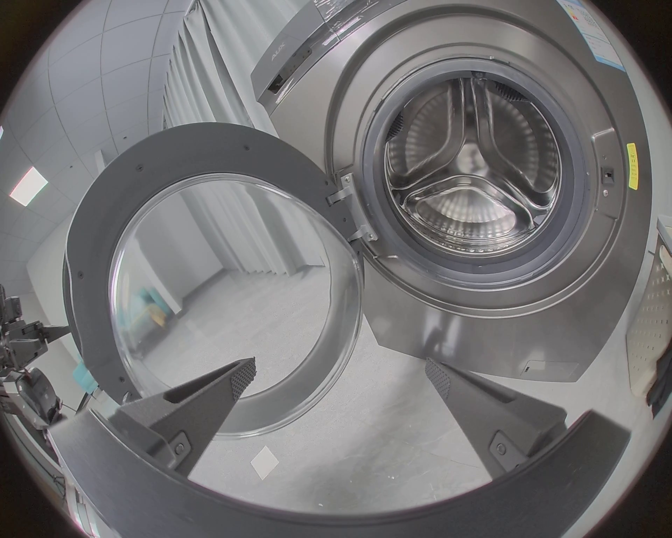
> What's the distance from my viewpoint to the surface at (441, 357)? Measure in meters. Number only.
0.410
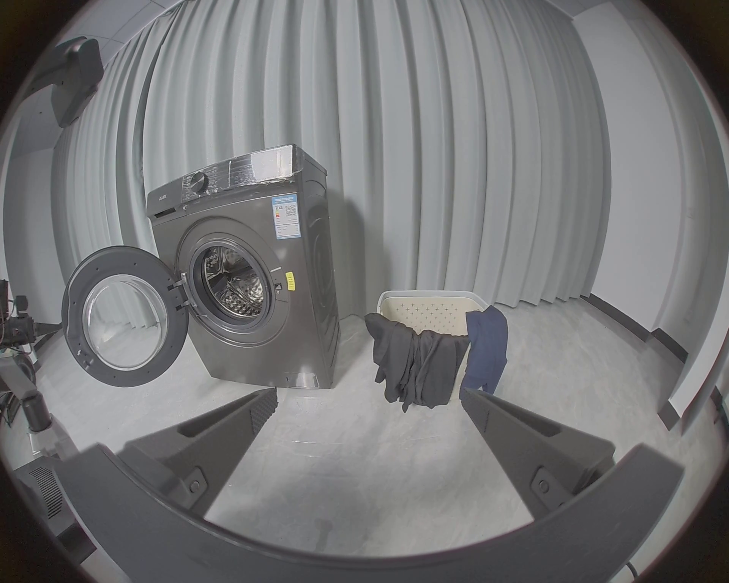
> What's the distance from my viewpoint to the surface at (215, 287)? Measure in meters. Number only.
0.732
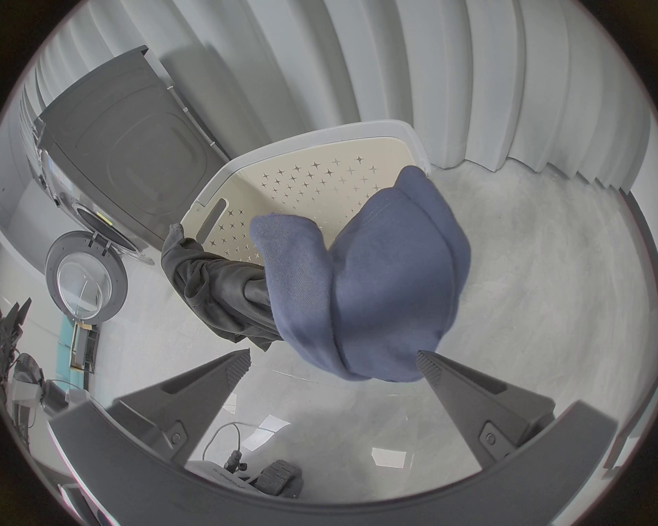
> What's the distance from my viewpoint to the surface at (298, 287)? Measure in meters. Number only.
0.094
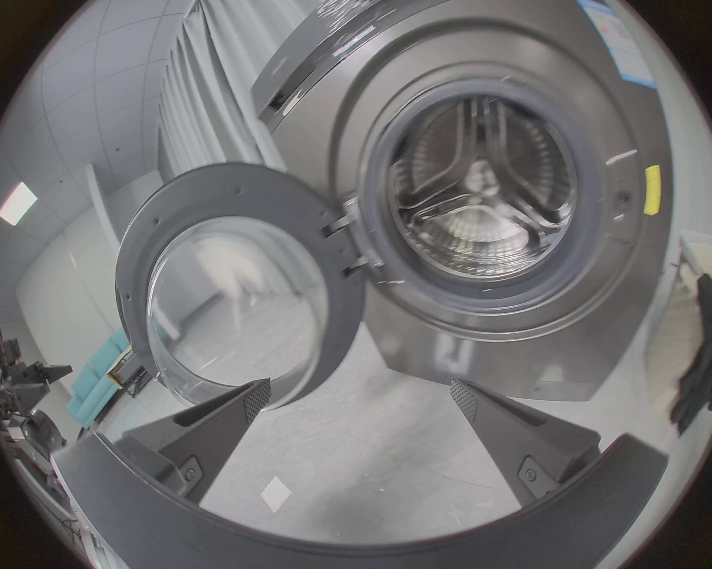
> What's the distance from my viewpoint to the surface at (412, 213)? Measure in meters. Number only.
0.561
